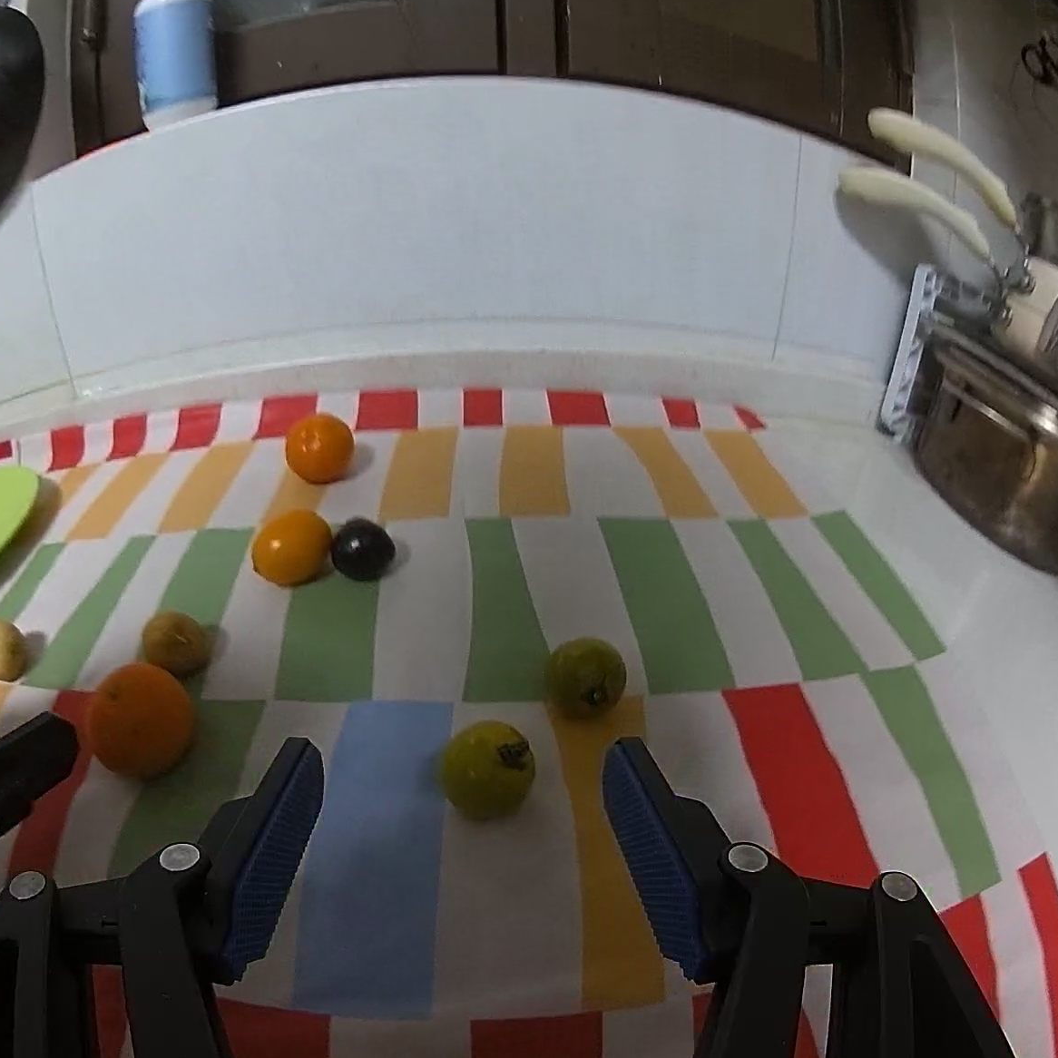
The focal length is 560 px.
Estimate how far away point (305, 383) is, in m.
0.38
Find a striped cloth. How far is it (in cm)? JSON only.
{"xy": [456, 986], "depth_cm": 12.4}
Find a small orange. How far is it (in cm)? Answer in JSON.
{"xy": [320, 441], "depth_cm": 29.7}
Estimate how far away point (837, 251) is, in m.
0.31
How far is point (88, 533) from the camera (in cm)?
29.2
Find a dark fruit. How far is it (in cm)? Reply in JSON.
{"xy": [361, 552], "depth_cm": 23.9}
